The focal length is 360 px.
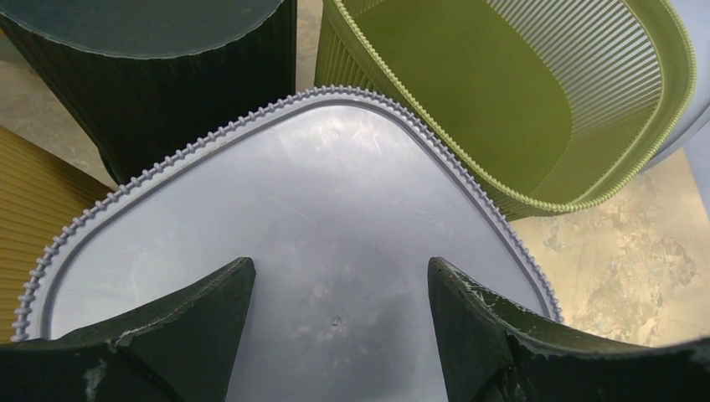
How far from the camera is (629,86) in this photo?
0.307 meters

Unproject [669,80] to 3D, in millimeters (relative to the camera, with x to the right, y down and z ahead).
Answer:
(238, -96, 275)

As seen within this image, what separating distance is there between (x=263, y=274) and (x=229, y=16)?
155mm

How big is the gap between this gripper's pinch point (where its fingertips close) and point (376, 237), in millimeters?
28

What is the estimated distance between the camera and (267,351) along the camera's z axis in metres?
0.146

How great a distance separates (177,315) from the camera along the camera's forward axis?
0.084 meters

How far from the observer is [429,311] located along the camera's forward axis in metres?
0.167

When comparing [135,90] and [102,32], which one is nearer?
[102,32]

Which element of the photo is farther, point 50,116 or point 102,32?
point 50,116

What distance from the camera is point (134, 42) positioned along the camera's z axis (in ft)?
0.629

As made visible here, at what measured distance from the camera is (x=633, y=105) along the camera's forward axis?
0.297m

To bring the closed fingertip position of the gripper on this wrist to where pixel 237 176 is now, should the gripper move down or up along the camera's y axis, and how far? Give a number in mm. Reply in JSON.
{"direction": "up", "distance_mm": 37}

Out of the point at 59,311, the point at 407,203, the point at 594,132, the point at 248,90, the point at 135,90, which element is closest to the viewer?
the point at 59,311

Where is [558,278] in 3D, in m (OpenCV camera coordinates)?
(0.299, 0.110, 0.538)

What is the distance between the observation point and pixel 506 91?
41.7 centimetres

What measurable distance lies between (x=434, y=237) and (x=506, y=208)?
59 mm

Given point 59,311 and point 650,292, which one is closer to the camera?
point 59,311

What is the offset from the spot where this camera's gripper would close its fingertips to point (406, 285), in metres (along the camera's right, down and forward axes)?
(0.029, 0.013, 0.019)

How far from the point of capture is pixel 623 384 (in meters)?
0.047

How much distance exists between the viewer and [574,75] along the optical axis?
0.350 meters

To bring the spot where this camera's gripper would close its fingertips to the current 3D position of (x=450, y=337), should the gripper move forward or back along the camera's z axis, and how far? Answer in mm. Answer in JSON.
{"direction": "back", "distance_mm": 36}

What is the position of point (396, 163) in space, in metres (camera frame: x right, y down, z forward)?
(0.018, -0.021, 0.183)

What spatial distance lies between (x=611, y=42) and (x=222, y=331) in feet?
1.242

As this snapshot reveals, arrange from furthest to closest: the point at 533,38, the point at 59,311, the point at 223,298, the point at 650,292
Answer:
the point at 650,292, the point at 533,38, the point at 59,311, the point at 223,298

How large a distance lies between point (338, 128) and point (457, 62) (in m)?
0.313

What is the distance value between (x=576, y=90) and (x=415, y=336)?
31.8 centimetres
